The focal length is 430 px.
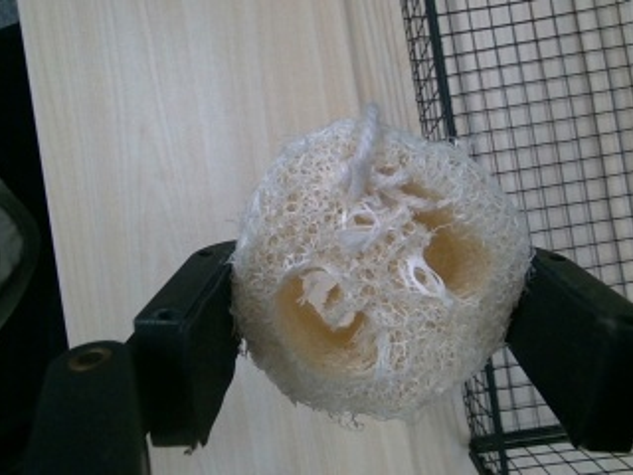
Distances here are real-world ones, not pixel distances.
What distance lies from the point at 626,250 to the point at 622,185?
40 mm

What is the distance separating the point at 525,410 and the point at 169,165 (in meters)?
0.27

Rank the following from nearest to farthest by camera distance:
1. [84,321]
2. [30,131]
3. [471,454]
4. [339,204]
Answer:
1. [339,204]
2. [471,454]
3. [84,321]
4. [30,131]

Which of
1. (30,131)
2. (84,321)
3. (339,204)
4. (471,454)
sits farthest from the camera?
(30,131)

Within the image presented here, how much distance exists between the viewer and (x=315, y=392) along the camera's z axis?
0.08m

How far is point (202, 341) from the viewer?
7.1 centimetres

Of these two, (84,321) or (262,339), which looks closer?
(262,339)

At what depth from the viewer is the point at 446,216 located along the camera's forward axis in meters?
0.07

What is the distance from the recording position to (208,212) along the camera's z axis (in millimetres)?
276

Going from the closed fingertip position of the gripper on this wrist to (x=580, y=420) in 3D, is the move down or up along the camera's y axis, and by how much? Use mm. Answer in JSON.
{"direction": "down", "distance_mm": 23}

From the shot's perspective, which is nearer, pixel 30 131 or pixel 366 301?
pixel 366 301

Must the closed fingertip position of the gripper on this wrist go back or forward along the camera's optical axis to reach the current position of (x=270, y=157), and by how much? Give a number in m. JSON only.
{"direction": "forward", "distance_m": 0.161}

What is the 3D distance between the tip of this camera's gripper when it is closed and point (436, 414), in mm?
192

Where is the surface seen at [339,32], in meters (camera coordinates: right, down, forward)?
(0.015, -0.130, 0.272)

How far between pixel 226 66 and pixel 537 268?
250 millimetres

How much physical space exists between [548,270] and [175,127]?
0.25 m

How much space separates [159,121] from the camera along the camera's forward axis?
27.9 cm

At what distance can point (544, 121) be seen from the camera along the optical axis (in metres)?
0.26

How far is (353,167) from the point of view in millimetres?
66

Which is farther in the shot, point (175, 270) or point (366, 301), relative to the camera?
point (175, 270)

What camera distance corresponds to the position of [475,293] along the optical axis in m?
0.07

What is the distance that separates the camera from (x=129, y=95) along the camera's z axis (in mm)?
281

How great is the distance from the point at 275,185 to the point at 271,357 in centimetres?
3.2

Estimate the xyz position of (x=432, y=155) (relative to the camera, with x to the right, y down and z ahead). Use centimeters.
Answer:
(1.8, -1.3, 6.6)

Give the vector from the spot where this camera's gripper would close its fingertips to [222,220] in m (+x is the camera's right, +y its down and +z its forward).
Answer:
(-0.072, -0.017, 0.163)

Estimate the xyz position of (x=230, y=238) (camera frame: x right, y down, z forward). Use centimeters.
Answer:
(-5.4, 0.1, 27.4)

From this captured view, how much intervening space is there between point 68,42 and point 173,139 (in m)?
0.10
